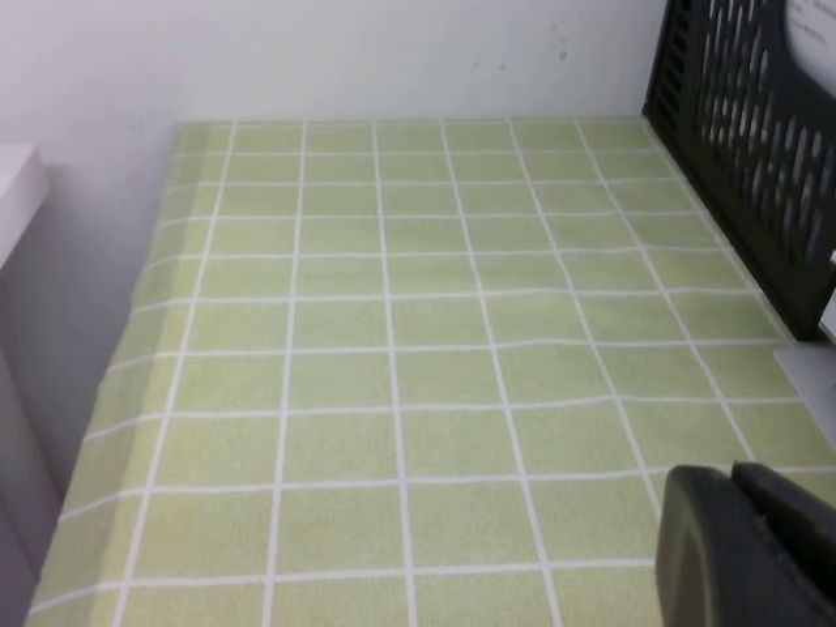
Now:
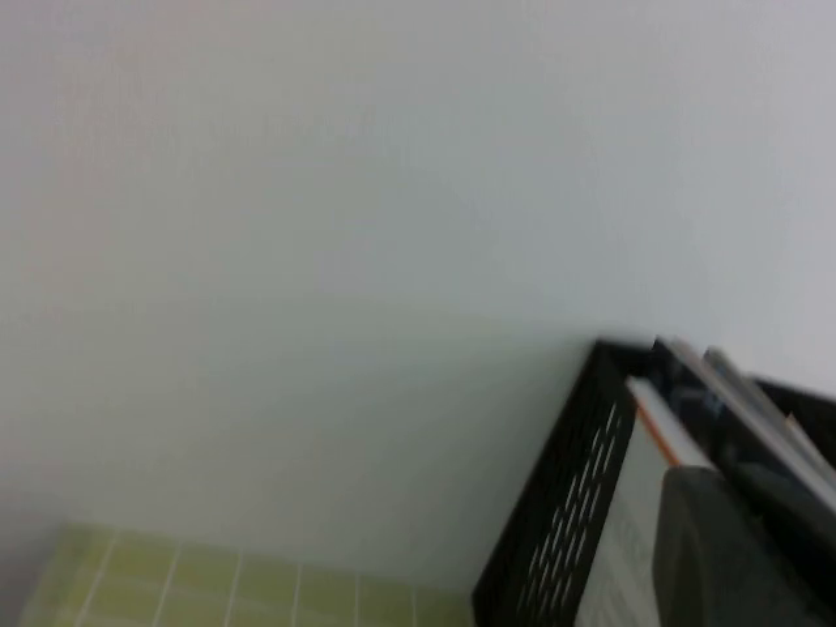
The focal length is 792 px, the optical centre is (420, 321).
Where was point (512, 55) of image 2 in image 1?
out of view
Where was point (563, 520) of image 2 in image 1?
out of view
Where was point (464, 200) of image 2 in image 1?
out of view
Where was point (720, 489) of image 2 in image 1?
on the gripper
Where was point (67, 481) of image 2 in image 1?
[161, 56]
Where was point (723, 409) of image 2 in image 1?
out of view
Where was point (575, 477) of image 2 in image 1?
out of view
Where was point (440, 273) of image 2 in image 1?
out of view
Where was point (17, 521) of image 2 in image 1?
[128, 124]
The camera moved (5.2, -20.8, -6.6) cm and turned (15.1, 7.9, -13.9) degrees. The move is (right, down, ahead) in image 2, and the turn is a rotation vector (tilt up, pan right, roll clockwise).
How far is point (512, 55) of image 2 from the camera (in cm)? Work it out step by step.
Match in image 1: out of view, so can't triangulate
Estimated depth ≈ 49.4 cm
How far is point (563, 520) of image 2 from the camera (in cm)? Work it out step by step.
Match in image 1: out of view, so can't triangulate
Estimated depth ≈ 55.2 cm
